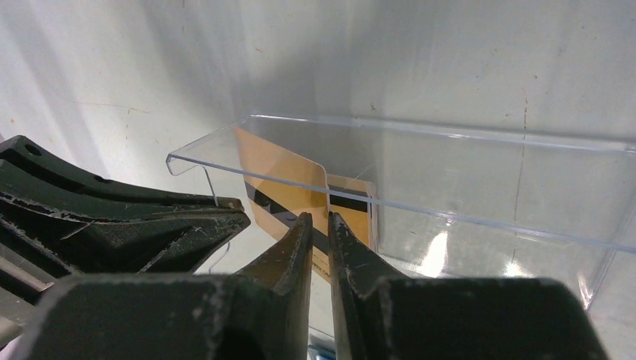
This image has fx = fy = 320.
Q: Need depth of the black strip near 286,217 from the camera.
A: About 18.0 cm
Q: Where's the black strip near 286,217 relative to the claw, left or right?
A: Left
